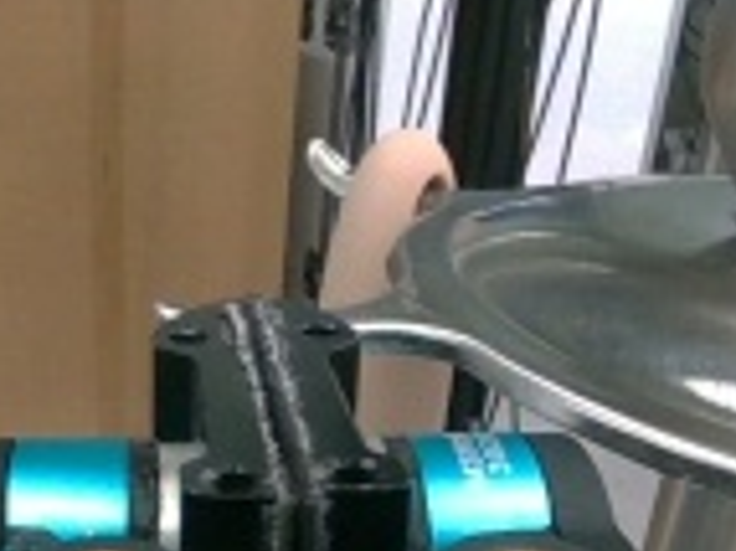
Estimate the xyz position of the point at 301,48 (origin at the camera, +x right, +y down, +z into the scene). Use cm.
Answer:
(-14.0, -44.1, 224.4)

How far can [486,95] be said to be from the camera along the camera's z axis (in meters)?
1.441

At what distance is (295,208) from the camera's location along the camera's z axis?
2337 mm

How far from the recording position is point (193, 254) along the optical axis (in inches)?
81.72

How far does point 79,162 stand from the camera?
1.885 meters

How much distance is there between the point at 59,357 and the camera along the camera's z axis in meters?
1.985

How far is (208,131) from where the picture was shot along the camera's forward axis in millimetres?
2007

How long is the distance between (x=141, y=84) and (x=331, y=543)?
74.48 inches

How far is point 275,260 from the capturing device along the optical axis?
2187 millimetres

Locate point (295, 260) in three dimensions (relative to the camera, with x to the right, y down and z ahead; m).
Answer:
(-0.158, -0.032, 2.373)

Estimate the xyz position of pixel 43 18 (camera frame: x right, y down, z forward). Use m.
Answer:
(-0.522, -0.417, 1.770)

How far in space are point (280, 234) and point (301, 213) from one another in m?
0.173

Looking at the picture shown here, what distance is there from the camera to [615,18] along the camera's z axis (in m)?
2.412

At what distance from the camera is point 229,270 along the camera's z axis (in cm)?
213.8
